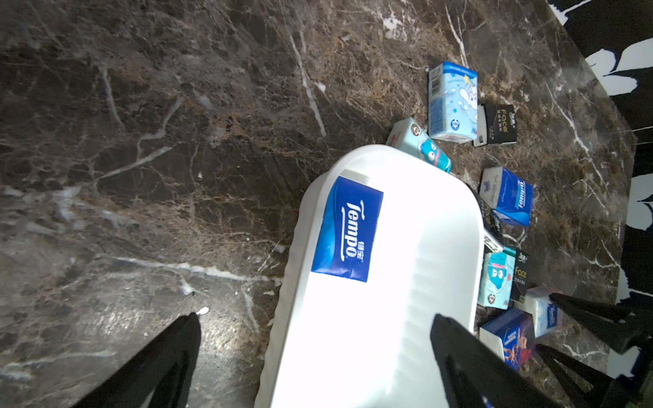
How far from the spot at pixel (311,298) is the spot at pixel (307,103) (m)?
0.158 m

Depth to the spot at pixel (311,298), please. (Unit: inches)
7.7 in

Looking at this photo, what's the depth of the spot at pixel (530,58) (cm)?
35.3 cm

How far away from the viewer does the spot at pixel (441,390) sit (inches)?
6.9 in

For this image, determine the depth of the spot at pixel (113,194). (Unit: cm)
14.7 cm

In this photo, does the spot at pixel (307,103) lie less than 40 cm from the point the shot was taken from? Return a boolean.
True

